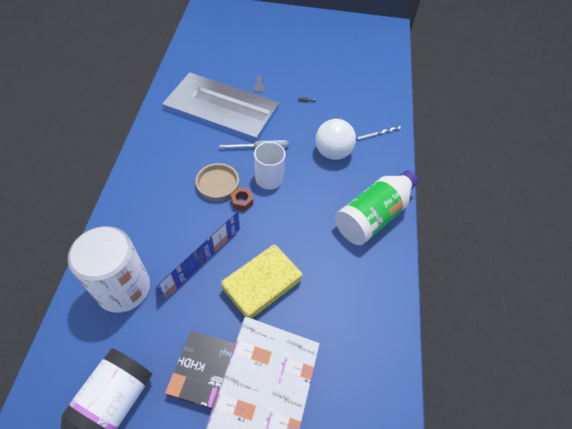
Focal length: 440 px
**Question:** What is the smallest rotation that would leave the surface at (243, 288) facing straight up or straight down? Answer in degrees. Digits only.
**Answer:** 0

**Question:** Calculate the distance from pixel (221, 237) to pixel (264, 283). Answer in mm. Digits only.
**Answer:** 97

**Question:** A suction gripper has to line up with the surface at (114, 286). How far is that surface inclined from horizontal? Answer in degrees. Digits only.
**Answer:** 90

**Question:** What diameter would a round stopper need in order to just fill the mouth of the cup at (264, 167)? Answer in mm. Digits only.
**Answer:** 46

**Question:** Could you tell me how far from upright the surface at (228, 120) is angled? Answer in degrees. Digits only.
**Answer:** 90

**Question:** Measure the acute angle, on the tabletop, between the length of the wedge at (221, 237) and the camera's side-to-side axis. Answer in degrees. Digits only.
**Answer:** 51

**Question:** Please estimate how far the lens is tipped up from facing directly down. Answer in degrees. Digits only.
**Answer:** 33

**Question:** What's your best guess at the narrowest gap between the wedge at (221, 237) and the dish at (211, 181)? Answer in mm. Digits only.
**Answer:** 39

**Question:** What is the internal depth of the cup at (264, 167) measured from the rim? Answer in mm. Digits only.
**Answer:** 57

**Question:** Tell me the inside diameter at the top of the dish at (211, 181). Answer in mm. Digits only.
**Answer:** 63

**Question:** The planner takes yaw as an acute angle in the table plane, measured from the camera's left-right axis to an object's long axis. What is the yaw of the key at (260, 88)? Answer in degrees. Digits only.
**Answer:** 87

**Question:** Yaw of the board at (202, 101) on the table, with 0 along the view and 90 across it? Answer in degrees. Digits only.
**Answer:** 71

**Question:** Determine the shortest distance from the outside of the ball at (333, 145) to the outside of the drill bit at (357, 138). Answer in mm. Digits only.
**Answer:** 28

